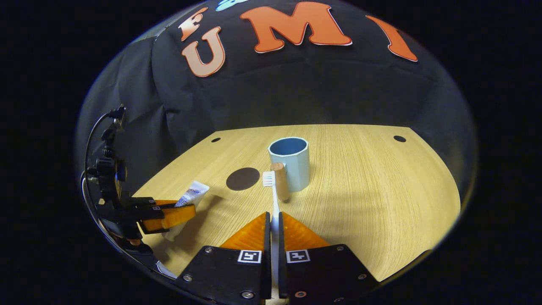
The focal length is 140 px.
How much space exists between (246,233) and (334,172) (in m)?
0.268

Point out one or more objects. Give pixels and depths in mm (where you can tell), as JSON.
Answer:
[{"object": "cup", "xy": [292, 163], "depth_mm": 229}, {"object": "toothbrush", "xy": [273, 199]}]

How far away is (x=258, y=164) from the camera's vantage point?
402 millimetres

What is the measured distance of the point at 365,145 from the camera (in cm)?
37.2

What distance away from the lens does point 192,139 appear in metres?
0.851

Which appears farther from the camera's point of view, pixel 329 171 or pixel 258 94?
pixel 258 94

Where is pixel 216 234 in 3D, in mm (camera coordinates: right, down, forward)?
(-108, 172, 208)

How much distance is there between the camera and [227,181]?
35.7 centimetres

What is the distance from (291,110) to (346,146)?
0.323 m

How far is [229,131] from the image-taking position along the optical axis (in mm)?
770

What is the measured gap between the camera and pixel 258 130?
0.681 m

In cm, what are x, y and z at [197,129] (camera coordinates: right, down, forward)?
(-52.8, -21.6, 84.9)

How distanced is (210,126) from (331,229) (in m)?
0.887

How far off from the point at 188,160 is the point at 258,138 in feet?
1.154

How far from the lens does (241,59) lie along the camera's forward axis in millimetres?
443

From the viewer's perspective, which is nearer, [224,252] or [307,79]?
[224,252]

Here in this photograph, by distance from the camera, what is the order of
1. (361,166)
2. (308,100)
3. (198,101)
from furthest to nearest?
(198,101), (308,100), (361,166)

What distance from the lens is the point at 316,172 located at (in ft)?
1.053
